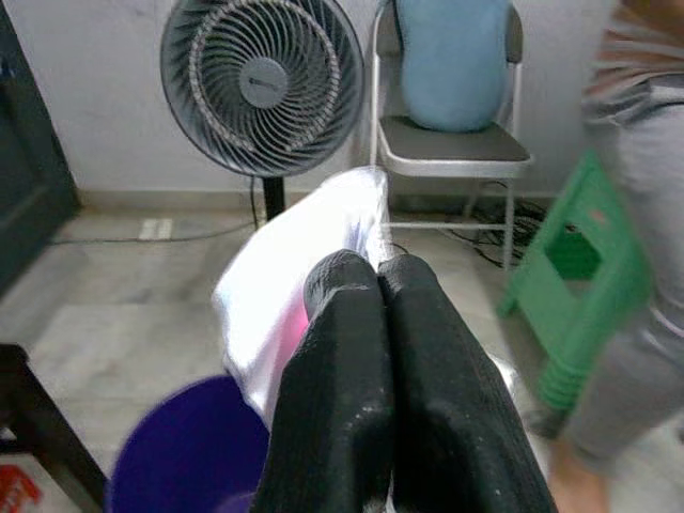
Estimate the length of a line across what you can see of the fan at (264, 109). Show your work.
Actual size ≈ 25.2 cm
Edges: (171, 109), (359, 109)
Size in pixels = 359 - 171 = 188 px
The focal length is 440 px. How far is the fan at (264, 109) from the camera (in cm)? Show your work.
Depth = focal length * actual size / size in pixels = 440 * 25.2 / 188 = 59.0 cm
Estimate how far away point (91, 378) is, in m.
0.961
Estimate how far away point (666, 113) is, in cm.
59.1
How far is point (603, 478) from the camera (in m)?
0.762
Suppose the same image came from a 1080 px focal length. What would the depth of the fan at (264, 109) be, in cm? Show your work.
Depth = focal length * actual size / size in pixels = 1080 * 25.2 / 188 = 144.8 cm
